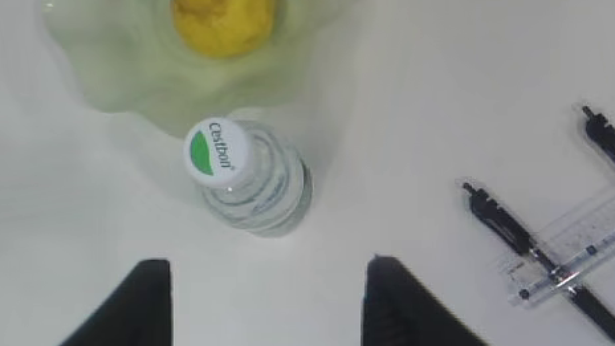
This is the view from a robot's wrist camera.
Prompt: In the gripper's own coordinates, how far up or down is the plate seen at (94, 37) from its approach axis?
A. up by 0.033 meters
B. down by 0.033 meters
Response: B

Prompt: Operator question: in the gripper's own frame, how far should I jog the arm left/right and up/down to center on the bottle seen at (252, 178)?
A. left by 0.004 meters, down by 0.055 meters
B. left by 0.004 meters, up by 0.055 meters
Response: A

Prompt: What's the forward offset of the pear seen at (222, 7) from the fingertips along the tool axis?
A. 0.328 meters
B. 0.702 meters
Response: A

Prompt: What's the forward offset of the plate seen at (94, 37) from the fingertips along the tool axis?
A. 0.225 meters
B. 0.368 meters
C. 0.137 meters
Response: B

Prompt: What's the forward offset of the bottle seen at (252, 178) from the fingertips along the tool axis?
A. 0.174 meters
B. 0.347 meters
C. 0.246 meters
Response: A

